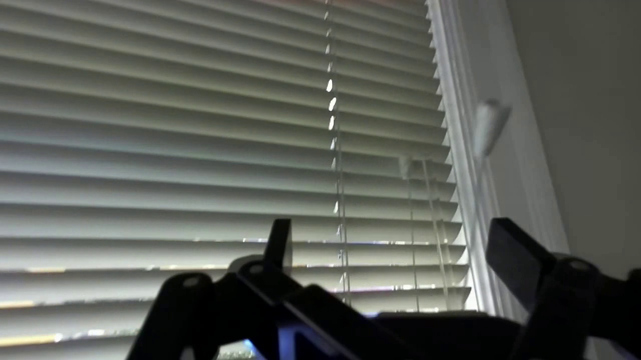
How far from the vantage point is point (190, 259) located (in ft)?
0.884

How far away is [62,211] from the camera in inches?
9.78

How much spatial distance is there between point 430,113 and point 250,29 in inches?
8.11

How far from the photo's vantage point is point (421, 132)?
1.274 feet

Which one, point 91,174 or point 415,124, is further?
point 415,124

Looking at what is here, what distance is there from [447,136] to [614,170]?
267mm

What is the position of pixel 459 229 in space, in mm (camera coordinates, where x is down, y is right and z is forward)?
(47, 136, 367)

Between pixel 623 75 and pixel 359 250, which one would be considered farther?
pixel 623 75

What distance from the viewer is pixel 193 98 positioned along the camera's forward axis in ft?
0.995

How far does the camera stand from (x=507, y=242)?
14.5 cm

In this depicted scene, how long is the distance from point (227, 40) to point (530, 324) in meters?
0.324

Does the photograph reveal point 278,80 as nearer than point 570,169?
Yes

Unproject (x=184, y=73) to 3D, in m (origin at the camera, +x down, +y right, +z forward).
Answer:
(-0.091, -0.116, 0.306)

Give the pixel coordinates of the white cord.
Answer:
(477, 195)

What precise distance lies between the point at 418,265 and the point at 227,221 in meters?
0.177

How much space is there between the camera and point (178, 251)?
26.8 centimetres

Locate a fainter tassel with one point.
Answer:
[405, 167]

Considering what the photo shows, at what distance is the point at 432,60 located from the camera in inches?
16.74

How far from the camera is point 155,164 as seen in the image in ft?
0.913
